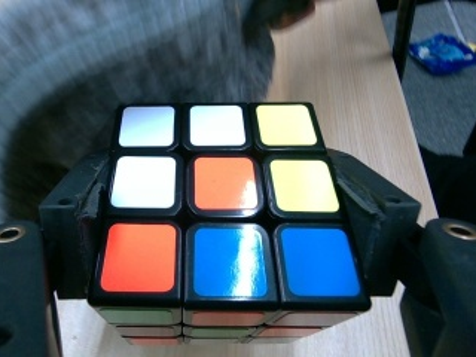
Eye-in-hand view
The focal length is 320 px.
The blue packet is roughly 18 centimeters across.
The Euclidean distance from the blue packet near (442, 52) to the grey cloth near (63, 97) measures 150 centimeters.
